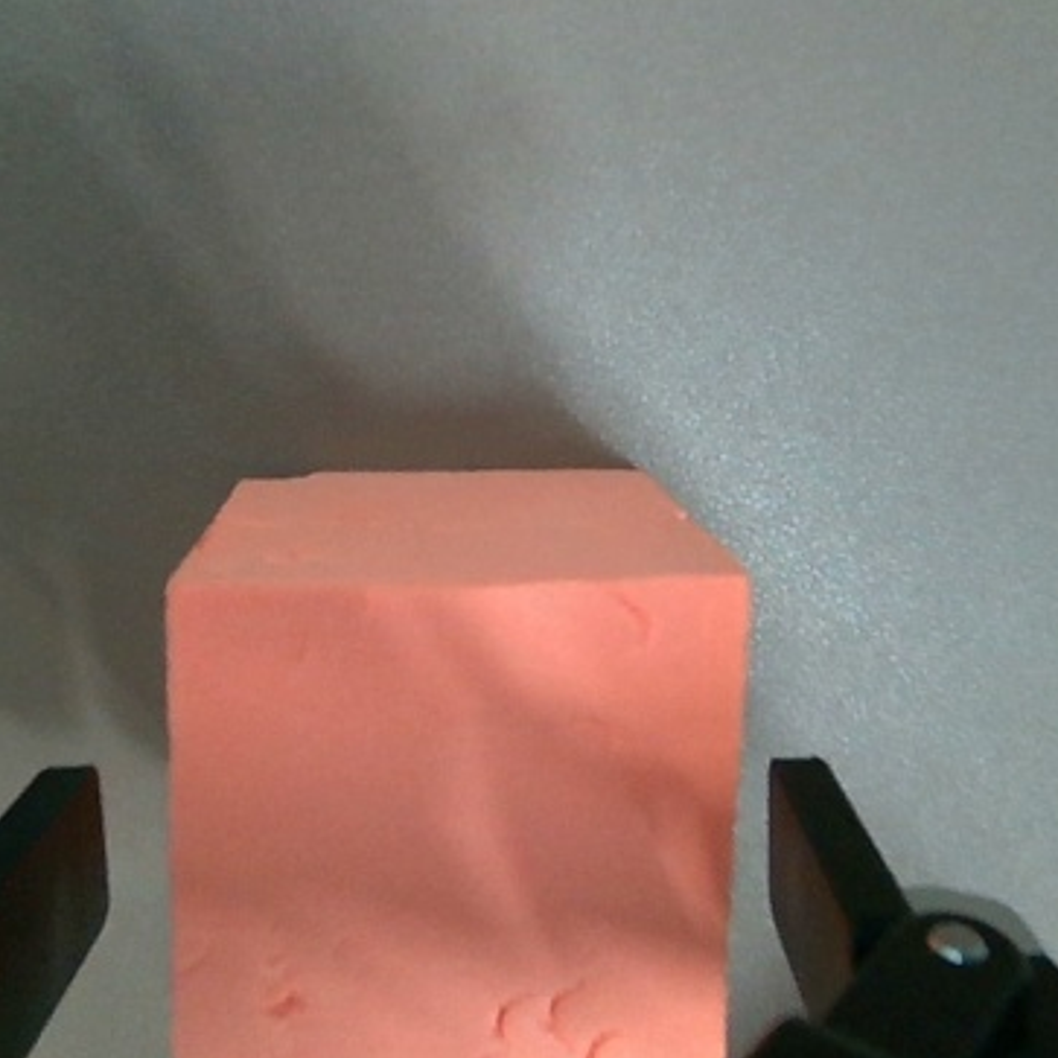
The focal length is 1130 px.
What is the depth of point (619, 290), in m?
0.17
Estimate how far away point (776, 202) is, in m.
0.17
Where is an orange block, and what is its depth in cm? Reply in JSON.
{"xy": [459, 689], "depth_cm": 11.4}
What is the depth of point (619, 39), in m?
0.17
